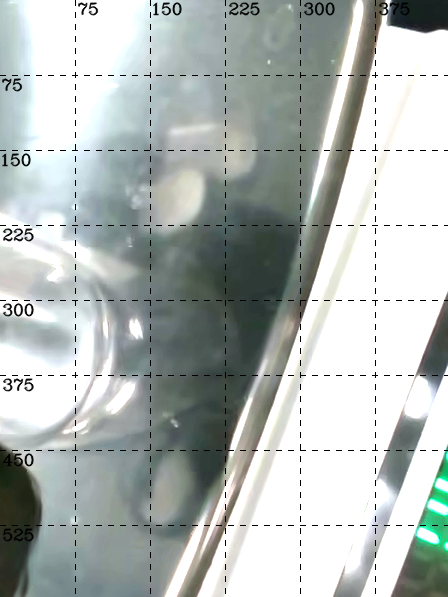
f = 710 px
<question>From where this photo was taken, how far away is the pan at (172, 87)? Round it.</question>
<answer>16 centimetres</answer>
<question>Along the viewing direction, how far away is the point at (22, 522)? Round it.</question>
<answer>16 centimetres</answer>
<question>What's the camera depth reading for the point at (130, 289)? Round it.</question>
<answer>16 centimetres</answer>
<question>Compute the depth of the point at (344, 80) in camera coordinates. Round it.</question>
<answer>14 centimetres</answer>
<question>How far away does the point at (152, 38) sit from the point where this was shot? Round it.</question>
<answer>16 centimetres</answer>
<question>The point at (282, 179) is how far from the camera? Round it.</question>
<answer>15 centimetres</answer>
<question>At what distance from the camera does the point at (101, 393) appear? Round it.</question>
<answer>16 centimetres</answer>
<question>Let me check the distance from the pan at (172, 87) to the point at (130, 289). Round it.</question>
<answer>5 centimetres</answer>
